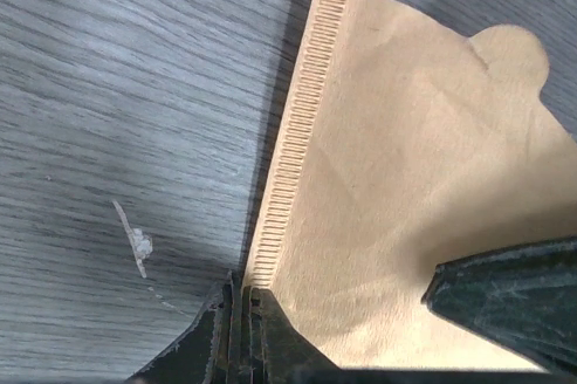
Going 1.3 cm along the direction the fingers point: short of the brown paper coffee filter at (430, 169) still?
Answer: yep
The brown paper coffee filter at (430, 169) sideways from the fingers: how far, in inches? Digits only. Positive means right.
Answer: 2.2
